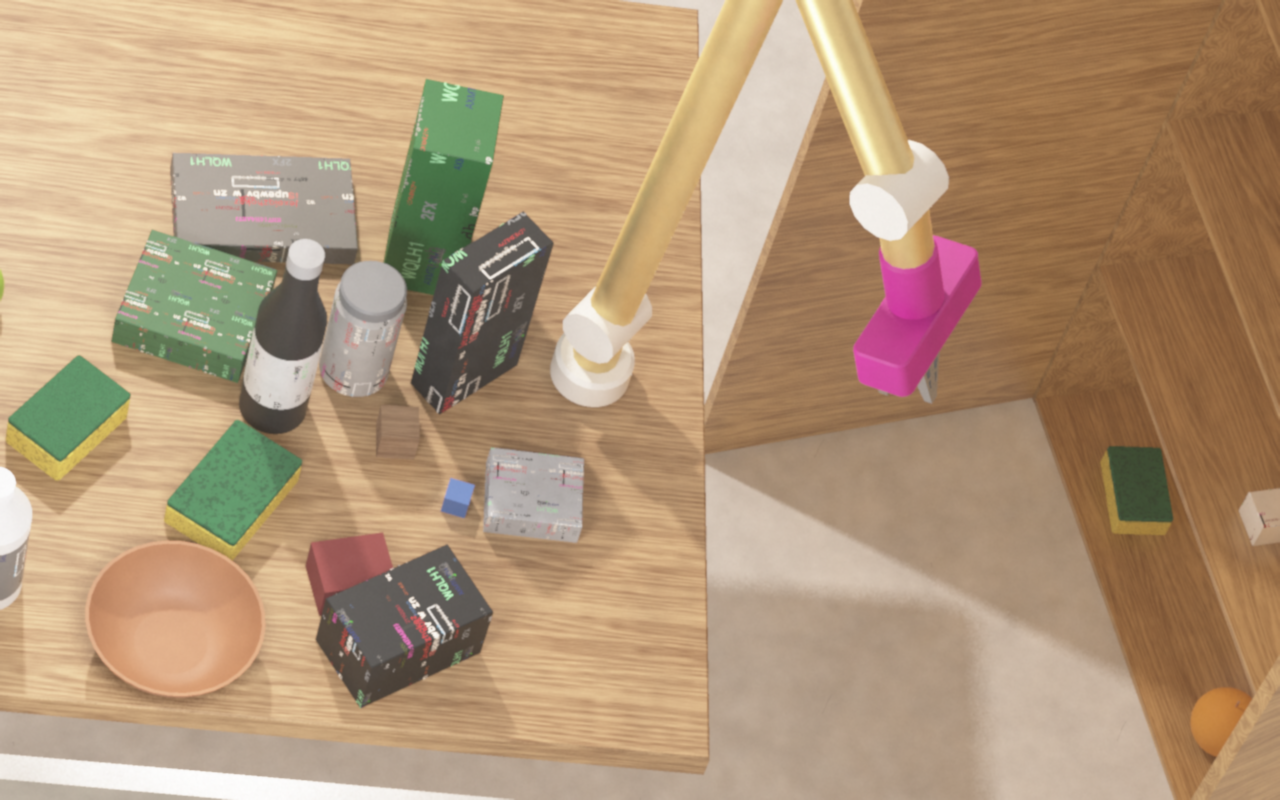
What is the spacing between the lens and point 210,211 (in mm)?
3949

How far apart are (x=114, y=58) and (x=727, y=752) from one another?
1028mm

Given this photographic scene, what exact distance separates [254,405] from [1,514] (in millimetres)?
305

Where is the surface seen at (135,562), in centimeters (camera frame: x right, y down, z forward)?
(-42.4, 13.7, 372.5)

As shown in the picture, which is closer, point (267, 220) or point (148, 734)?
point (267, 220)

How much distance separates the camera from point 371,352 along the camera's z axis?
3.837 m

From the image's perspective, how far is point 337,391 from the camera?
389.1cm

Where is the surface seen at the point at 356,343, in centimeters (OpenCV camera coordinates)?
(-24.5, -4.9, 382.6)

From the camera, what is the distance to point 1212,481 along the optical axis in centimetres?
455.7

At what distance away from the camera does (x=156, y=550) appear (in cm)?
372.8

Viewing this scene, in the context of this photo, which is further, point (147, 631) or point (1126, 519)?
point (1126, 519)

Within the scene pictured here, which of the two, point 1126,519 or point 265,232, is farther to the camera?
point 1126,519

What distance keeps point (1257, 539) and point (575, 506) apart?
3.133 feet

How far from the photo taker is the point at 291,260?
144.99 inches

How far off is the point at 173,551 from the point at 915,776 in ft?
3.725

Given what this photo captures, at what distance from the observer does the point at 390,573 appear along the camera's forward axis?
3723mm

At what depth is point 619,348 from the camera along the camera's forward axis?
3.868 m

